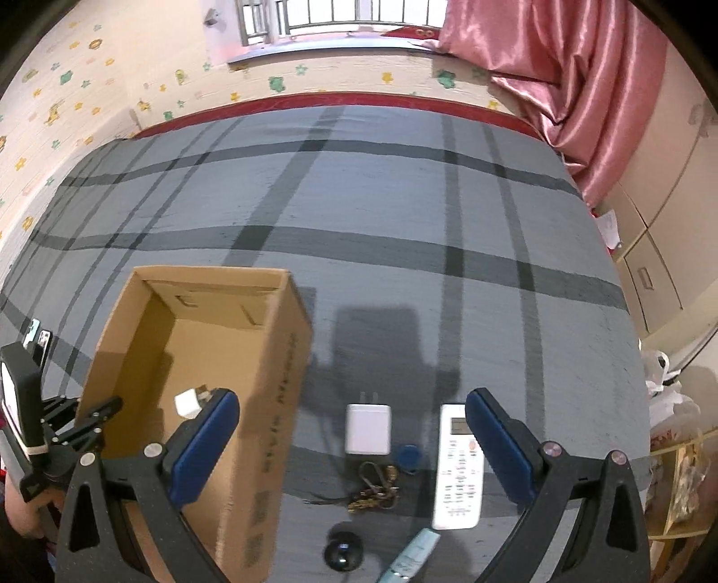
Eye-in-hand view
width (the white plug adapter): 0.044 m
the white plug adapter depth estimate: 0.249 m
depth at the white remote control: 0.226 m
